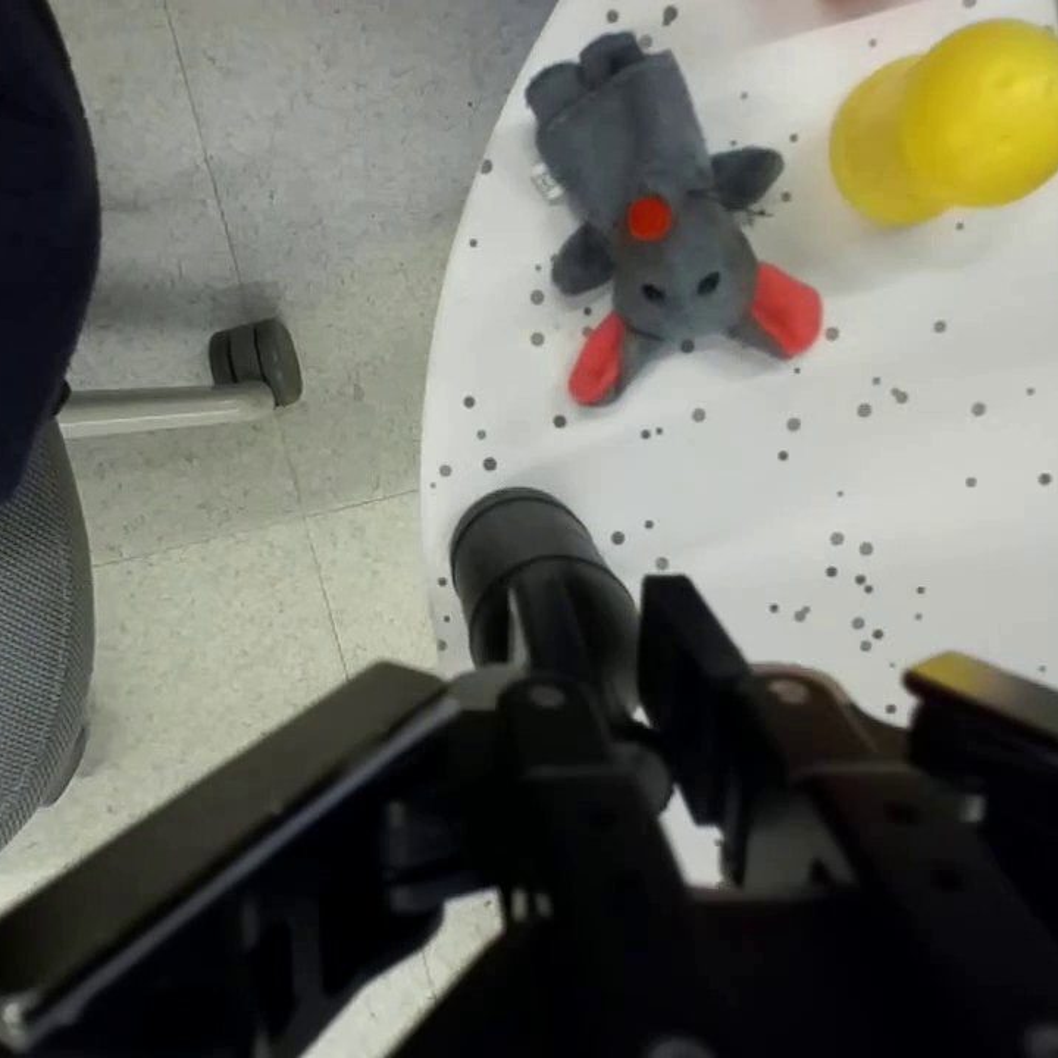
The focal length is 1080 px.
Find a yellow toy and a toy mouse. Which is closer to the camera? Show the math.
Yellow toy: pixel (961, 119), depth ≈ 18.7 cm
Toy mouse: pixel (654, 193), depth ≈ 20.9 cm
Depths: 18.7 < 20.9
Closer: yellow toy
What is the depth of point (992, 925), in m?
0.082
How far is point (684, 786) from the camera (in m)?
0.146
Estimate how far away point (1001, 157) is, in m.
0.187
